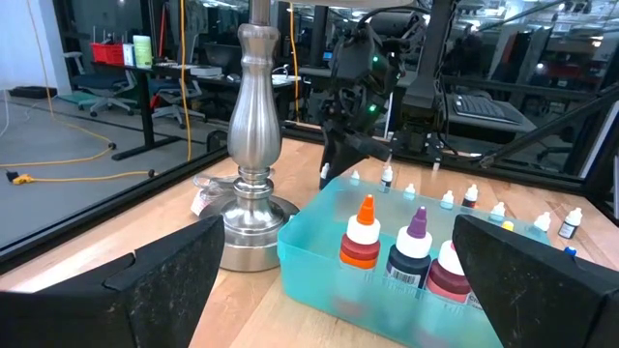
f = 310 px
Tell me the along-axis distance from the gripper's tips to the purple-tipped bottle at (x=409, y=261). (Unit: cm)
~11.8 centimeters

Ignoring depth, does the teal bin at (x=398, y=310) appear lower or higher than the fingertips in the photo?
lower

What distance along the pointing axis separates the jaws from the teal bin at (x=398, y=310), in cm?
~10.6 centimeters

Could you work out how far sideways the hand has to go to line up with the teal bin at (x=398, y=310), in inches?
right 2.4 inches

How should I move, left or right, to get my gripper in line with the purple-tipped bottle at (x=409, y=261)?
right

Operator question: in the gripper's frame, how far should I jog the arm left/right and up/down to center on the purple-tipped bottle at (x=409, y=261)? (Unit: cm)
right 6.8 centimeters / down 9.4 centimeters

